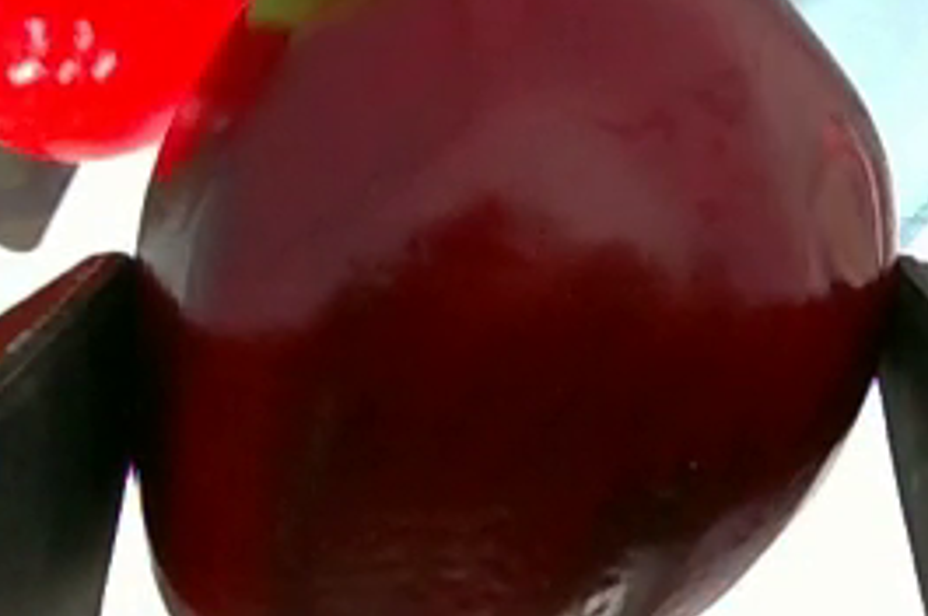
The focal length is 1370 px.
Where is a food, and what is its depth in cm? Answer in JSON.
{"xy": [516, 243], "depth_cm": 11.0}
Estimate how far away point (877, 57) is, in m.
0.299
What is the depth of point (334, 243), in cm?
11.2
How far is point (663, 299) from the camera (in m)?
0.113
